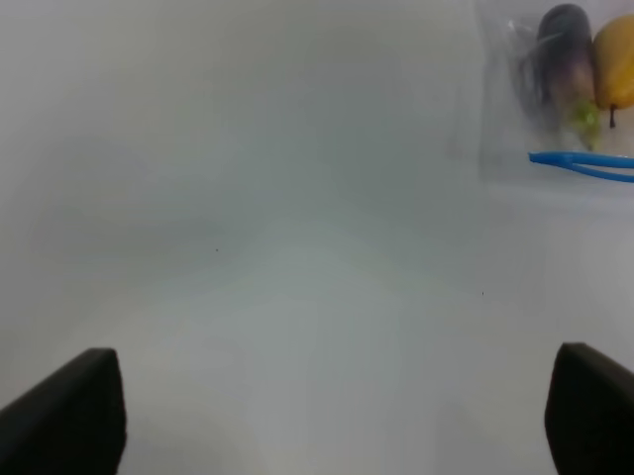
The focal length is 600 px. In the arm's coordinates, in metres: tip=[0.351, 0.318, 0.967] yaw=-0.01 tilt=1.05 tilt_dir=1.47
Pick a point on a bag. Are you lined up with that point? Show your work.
Bag: at (500, 110)
Where the gripper would land if lowered vertically: below the picture
Error right in the picture ~ 0.182 m
Error up in the picture ~ 0.341 m
Picture right, in the arm's axes = (cos(yaw), sin(yaw)) = (cos(-0.01), sin(-0.01)) = (1.000, -0.010)
Picture up, in the arm's axes = (-sin(yaw), cos(yaw)) = (0.010, 1.000)
Move = error right * picture right + error up * picture up = 0.182 * (1.000, -0.010) + 0.341 * (0.010, 1.000) = (0.185, 0.339) m
New position = tip + move = (0.351, 0.318) + (0.185, 0.339) = (0.536, 0.657) m
Length of the move = sqrt(0.185**2 + 0.339**2) = 0.386 m
Lined up (within 0.02 m)? 0.386 >= 0.02, so no
